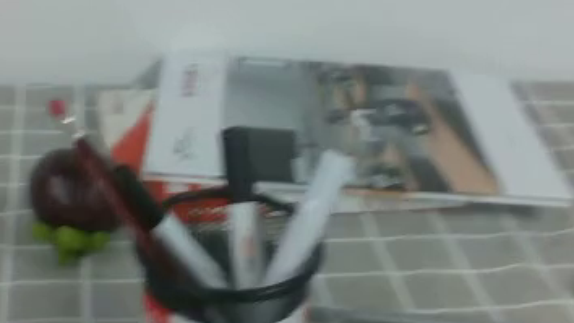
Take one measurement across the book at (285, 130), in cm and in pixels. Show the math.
Actual size ≈ 33.4 cm
Edges: (96, 115), (549, 153)
Size in pixels = √((549 − 96)² + (153 − 115)²) = 455 px
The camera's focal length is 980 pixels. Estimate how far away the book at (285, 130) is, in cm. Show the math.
Depth = focal length × actual size ÷ size in pixels = 980 × 33.4 ÷ 455 = 71.9 cm
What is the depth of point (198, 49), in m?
0.83
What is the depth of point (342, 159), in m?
0.46
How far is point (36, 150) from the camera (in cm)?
73.5
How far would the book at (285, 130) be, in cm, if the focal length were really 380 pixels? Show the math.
Depth = focal length × actual size ÷ size in pixels = 380 × 33.4 ÷ 455 = 27.9 cm
